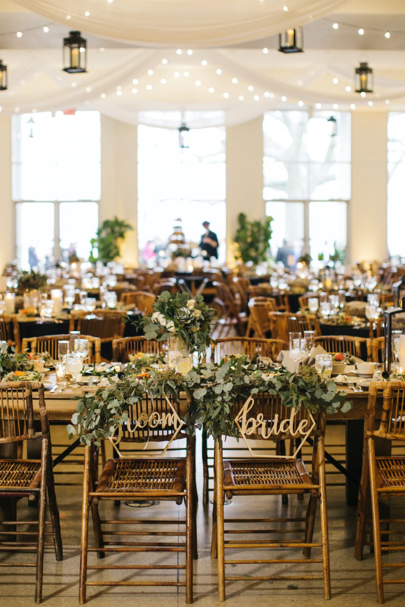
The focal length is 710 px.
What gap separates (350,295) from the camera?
883 centimetres

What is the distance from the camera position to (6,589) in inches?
116

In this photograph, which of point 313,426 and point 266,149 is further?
point 266,149

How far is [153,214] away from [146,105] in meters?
4.43

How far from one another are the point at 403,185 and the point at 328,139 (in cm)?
208

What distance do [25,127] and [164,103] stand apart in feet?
17.6

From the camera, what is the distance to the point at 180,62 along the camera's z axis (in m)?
8.72

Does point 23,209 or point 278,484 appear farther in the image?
point 23,209

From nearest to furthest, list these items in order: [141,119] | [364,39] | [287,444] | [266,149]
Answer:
1. [287,444]
2. [364,39]
3. [141,119]
4. [266,149]

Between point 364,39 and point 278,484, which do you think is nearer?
point 278,484

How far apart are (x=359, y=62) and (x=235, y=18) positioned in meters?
4.08

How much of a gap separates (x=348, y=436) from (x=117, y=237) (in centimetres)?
1261

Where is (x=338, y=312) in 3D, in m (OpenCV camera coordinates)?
(1.28, 0.09, 6.69)

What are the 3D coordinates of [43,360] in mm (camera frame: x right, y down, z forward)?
(-904, 323, 4071)

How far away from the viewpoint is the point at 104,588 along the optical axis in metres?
2.99

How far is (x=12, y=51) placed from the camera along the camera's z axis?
10629 mm

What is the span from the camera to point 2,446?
336cm

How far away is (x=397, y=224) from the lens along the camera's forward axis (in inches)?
659

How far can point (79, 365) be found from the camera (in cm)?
355

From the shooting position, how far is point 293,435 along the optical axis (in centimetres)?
296

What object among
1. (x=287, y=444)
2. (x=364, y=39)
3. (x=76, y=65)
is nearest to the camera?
(x=287, y=444)

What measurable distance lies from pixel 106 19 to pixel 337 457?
3926 mm

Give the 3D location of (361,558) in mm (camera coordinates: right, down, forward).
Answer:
(714, 1146, 3204)
